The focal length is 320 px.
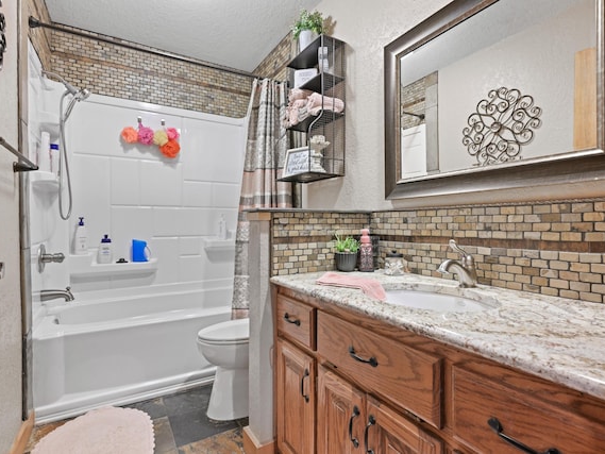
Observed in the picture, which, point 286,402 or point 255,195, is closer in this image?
point 286,402

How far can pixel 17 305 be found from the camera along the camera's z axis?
156cm

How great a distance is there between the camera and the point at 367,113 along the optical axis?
5.97 feet

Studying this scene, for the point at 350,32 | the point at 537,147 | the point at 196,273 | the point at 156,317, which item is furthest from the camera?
the point at 196,273

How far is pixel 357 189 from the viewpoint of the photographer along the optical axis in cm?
190

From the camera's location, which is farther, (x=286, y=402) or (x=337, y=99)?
(x=337, y=99)

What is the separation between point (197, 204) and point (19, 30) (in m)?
1.82

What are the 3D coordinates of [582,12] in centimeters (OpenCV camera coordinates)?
(86, -66, 95)

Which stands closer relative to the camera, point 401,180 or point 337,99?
point 401,180

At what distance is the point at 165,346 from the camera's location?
223 cm

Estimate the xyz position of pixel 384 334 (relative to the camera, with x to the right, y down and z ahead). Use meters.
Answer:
(0.23, 0.30, 0.88)

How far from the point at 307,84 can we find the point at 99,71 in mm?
2142

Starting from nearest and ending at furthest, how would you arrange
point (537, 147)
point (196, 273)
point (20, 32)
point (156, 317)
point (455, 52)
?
1. point (537, 147)
2. point (455, 52)
3. point (20, 32)
4. point (156, 317)
5. point (196, 273)

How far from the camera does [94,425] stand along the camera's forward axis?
1779 mm

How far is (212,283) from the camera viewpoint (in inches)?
126

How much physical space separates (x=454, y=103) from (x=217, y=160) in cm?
249

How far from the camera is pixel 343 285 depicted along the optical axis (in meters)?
1.20

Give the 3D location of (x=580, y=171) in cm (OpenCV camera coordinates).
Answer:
(85, -17, 95)

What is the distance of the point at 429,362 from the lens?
738 mm

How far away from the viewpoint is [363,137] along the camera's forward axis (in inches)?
72.9

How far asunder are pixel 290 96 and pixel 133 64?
189cm

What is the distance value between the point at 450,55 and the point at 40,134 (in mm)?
2712

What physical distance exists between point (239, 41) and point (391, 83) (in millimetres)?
1898
